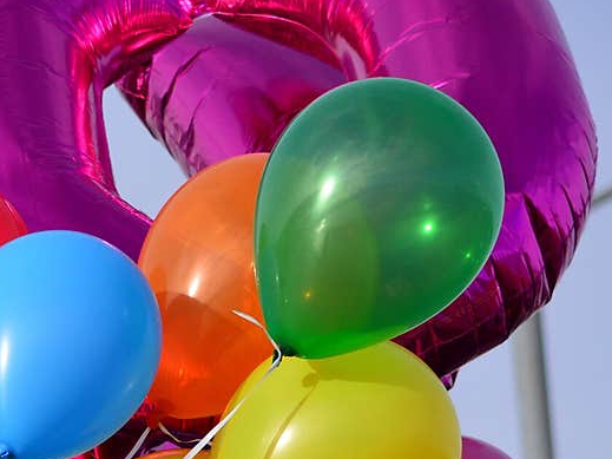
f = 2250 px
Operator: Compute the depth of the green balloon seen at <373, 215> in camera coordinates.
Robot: It's about 201.8cm away.
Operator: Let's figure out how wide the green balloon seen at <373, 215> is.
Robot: About 21.5cm.
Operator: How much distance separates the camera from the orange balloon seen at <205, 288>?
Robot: I'd estimate 222.7cm.
